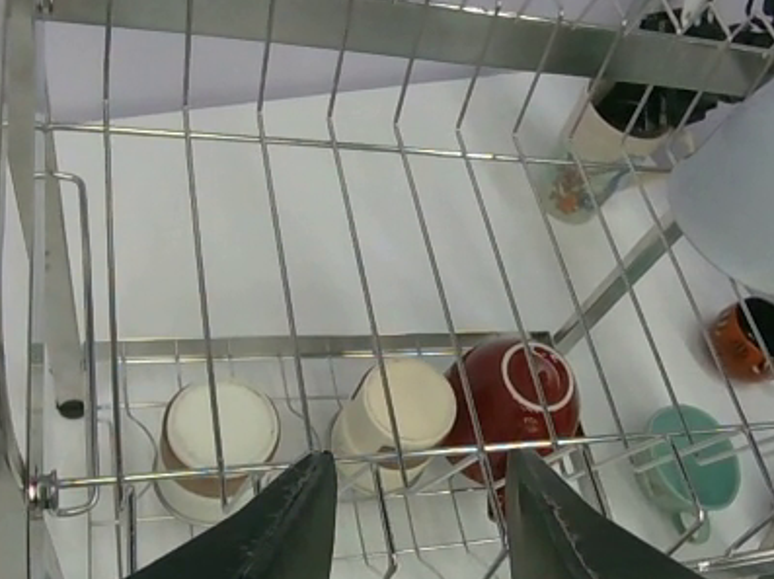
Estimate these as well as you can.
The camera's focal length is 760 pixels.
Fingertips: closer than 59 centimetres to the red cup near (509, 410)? yes
